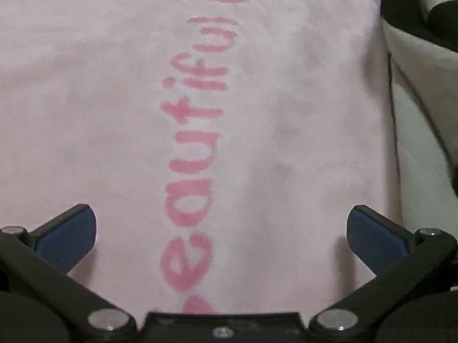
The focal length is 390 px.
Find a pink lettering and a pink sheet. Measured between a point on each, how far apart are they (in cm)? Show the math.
Pink lettering: pixel (183, 273), depth ~ 15.4 cm
Pink sheet: pixel (174, 66), depth ~ 24.1 cm
Difference across the image ~ 9.8 cm
Depth difference = 24.1 - 15.4 = 8.7 cm
Straight-line distance = sqrt(difference across the image**2 + depth difference**2) = sqrt(9.8**2 + 8.7**2) = 13.1 cm
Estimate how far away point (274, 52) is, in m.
0.25
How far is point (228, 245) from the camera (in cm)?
16.3
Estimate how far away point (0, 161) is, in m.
0.18
